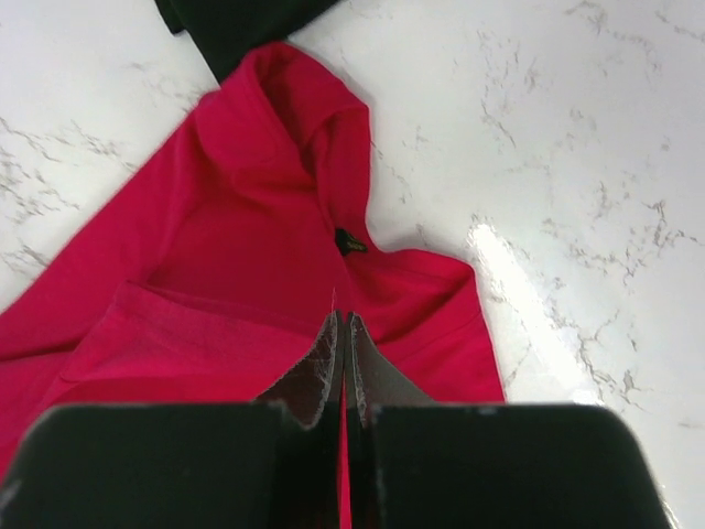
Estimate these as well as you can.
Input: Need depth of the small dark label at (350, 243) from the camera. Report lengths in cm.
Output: 24.6 centimeters.
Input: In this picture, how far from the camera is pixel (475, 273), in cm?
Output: 24.2 centimeters.
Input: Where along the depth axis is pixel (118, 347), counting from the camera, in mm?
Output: 283 millimeters.
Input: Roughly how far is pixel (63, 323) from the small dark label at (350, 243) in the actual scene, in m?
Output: 0.212 meters.
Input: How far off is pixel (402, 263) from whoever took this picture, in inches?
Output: 9.7 inches.
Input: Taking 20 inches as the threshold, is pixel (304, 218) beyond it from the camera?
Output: Nope.
